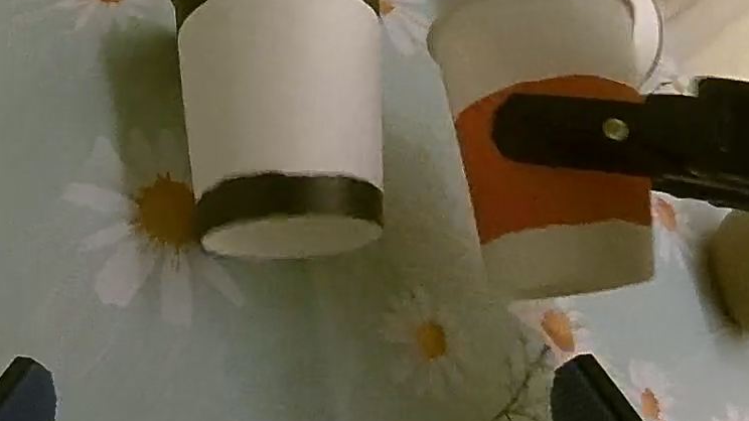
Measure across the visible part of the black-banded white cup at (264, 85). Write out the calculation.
Actual span ≈ 5.8 cm
Endpoints: (182, 85), (380, 85)
Span in pixels = 380 − 182 = 198 px
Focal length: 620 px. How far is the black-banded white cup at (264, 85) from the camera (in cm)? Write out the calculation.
Depth = focal length × actual span ÷ span in pixels = 620 × 5.8 ÷ 198 = 18.2 cm
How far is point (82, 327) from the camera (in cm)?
16.6
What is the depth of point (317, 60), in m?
0.168
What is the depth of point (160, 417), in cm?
16.5
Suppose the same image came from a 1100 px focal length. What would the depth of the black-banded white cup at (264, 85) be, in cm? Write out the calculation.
Depth = focal length × actual span ÷ span in pixels = 1100 × 5.8 ÷ 198 = 32.2 cm
